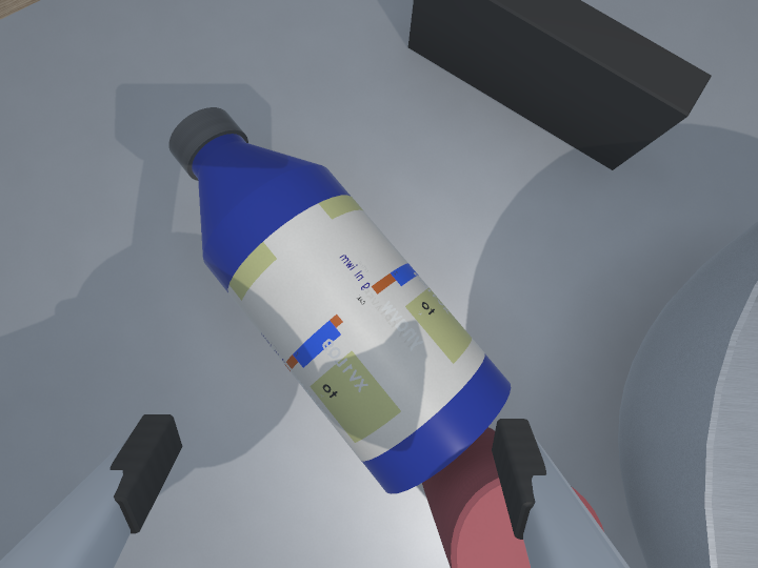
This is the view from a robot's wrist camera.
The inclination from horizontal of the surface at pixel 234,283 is 53°.
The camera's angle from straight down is 8°.
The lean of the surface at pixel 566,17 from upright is 90°.
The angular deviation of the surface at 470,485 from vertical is 0°.
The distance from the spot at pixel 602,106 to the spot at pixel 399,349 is 14.2 cm.
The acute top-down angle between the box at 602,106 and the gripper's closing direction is 32°.
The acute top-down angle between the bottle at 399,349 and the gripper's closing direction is 50°.
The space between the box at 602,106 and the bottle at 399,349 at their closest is 9.0 cm.
